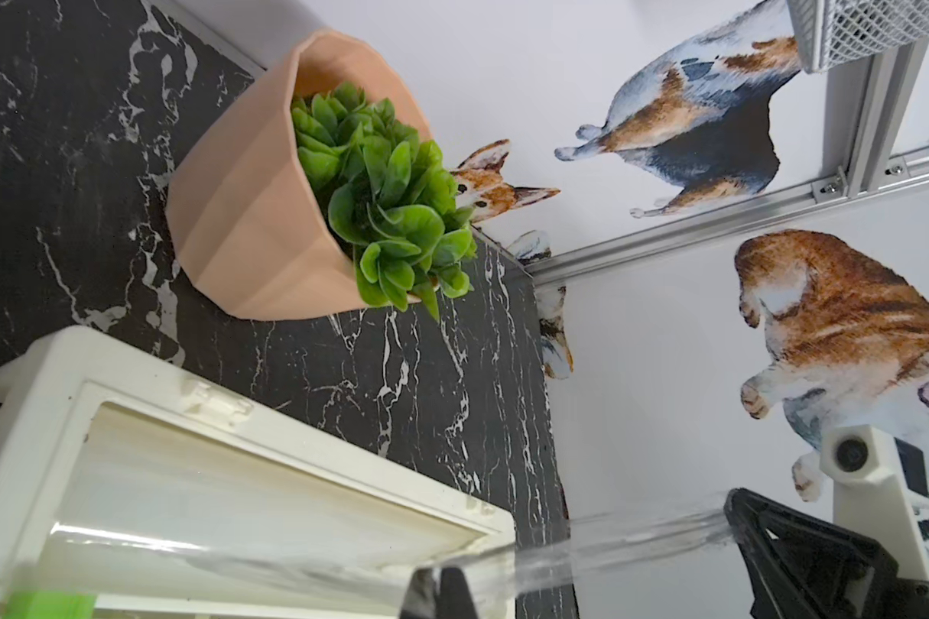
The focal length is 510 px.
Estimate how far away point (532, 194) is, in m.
0.622
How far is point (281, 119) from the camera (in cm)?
21.5
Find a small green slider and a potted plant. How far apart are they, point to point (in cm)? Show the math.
Small green slider: at (39, 610), depth ≈ 14.6 cm
Potted plant: at (289, 196), depth ≈ 21.9 cm
Gap in the image plane ≈ 13.5 cm
Depth gap = 21.9 - 14.6 = 7.3 cm
Distance = sqrt(gap in the image plane^2 + depth gap^2) = sqrt(13.5^2 + 7.3^2) = 15.3 cm
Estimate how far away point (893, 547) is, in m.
0.284
